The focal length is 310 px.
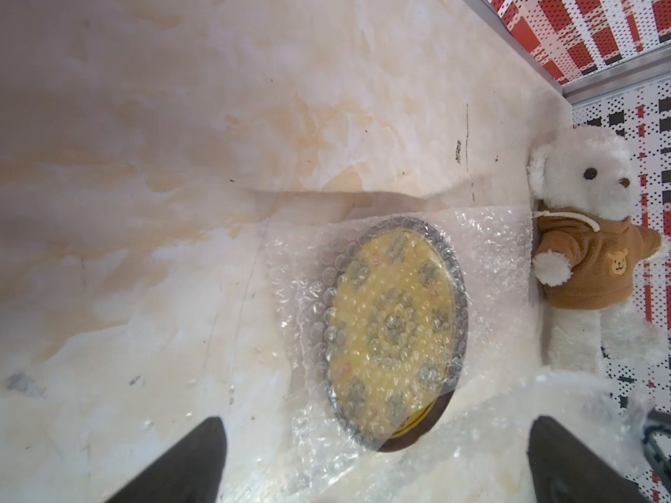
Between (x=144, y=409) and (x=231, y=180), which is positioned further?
(x=231, y=180)

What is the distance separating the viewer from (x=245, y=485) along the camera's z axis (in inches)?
6.54

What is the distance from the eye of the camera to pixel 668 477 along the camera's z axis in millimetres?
187

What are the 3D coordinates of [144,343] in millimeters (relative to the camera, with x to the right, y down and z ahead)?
(-81, 37, 147)

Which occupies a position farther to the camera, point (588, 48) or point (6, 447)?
point (588, 48)

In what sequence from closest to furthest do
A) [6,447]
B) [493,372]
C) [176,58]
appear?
[6,447], [176,58], [493,372]

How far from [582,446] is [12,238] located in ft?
0.624

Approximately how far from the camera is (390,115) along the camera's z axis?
244 mm

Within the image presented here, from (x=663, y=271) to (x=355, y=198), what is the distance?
22.55 inches

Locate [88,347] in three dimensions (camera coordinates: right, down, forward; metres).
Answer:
(-0.096, 0.036, 0.137)

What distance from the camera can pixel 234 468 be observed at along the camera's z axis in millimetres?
164

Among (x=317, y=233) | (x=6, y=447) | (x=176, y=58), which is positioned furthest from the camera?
(x=317, y=233)

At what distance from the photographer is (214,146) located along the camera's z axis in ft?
0.552

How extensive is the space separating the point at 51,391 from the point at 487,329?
323mm

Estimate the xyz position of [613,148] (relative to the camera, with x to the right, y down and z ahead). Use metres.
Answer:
(0.332, -0.116, 0.336)

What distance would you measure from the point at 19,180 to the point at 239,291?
0.087 metres

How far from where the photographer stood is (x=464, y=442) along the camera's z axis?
0.920 feet

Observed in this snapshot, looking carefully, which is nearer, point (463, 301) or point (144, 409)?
point (144, 409)

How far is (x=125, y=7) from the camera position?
0.495 ft

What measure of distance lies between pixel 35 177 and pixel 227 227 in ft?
0.224

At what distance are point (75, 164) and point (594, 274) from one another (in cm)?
47.2

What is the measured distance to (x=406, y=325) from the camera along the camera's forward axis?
242 mm

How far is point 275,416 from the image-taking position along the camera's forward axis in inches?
6.99
